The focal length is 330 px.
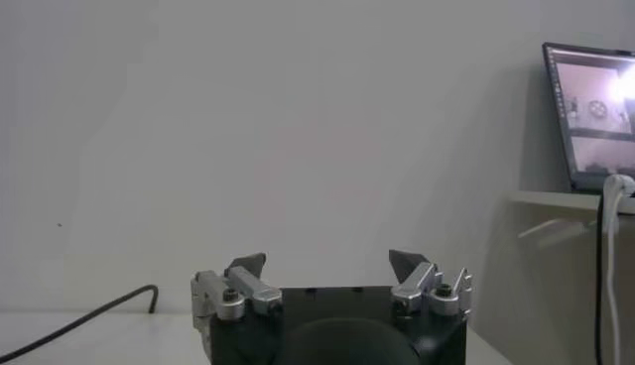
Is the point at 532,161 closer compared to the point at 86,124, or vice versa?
the point at 86,124

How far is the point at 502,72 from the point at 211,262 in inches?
23.10

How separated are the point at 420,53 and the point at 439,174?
206 mm

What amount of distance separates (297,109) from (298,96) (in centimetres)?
2.1

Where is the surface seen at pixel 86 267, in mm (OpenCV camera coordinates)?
(-356, 120, 494)

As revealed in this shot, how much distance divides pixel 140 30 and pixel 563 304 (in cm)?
84.0

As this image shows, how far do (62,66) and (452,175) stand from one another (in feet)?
2.086

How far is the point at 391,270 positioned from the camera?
0.548m

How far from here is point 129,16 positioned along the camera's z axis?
0.488 meters

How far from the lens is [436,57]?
0.552 metres

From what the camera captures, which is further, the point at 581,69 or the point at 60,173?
the point at 581,69

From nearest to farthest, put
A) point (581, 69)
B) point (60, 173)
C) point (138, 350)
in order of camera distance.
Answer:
point (138, 350) < point (60, 173) < point (581, 69)

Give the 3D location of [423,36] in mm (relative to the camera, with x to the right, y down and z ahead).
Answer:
(174, -257, 549)

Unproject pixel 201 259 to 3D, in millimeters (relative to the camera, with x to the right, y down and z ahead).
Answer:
(-185, 111, 512)

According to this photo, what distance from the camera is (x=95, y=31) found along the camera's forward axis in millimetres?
484

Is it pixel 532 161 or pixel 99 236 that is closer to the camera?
pixel 99 236

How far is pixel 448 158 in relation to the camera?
55.8 cm

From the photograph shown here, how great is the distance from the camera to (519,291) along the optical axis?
575mm

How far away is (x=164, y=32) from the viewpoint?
49.6 cm

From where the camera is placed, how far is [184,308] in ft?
1.666

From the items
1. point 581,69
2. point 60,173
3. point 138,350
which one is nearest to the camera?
point 138,350

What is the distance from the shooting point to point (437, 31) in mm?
552

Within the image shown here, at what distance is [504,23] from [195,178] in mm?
587
